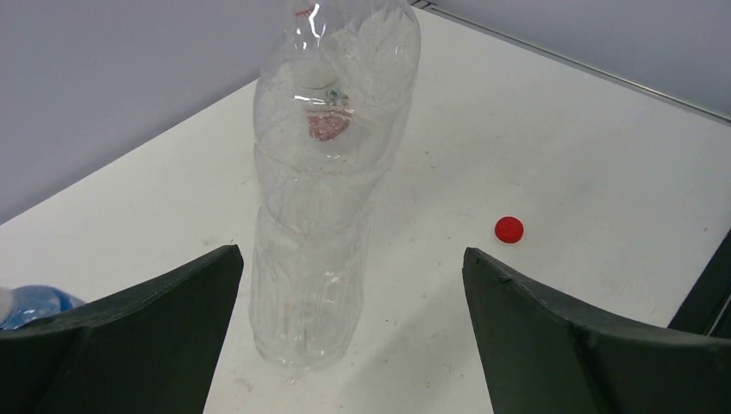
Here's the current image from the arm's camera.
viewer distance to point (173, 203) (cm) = 53
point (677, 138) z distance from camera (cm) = 51
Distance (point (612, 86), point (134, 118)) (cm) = 77
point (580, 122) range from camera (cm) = 55
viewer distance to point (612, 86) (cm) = 59
